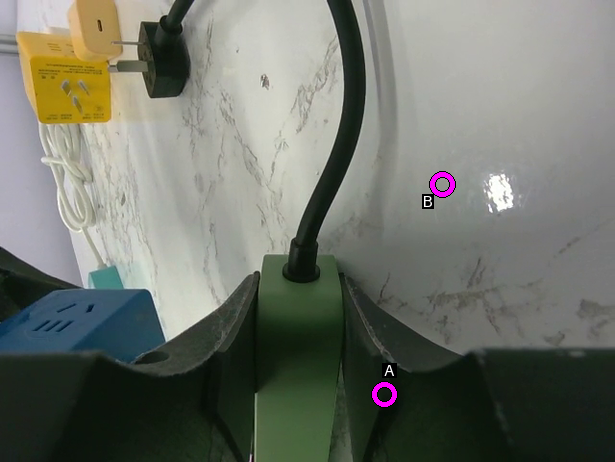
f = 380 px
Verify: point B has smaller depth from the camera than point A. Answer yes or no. no
